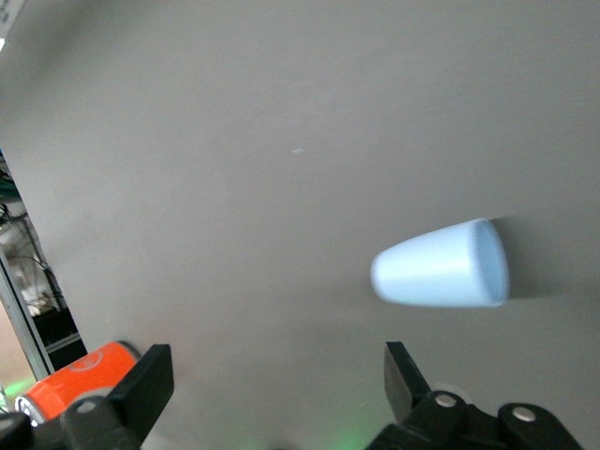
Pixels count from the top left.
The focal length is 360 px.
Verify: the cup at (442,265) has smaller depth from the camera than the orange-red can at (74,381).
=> yes
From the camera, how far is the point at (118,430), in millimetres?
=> 87 millimetres
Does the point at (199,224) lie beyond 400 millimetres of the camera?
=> yes
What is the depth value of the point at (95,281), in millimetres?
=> 867 millimetres
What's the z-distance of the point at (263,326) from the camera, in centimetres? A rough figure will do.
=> 57 centimetres
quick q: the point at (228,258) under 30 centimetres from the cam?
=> no
